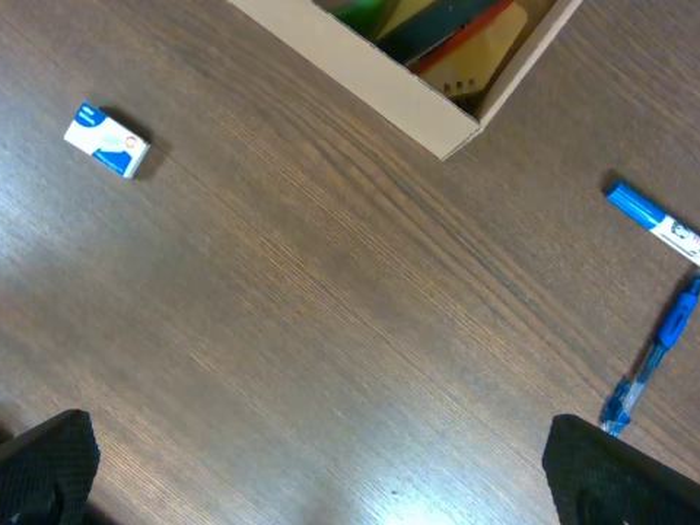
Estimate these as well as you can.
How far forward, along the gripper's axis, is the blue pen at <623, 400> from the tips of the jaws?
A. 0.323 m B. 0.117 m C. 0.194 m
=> C
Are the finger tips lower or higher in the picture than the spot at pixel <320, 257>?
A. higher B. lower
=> B
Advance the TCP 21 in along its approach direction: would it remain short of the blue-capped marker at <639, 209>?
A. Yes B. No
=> B
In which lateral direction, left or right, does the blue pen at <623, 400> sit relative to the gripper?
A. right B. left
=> A
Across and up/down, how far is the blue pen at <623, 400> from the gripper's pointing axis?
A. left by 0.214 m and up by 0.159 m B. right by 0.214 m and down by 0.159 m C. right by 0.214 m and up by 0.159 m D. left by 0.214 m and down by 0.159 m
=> B
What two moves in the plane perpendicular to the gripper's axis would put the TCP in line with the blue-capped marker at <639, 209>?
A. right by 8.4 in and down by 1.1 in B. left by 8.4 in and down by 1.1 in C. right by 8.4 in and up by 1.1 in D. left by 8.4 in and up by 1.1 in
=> A
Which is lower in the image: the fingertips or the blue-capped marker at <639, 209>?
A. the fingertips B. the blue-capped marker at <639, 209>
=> A
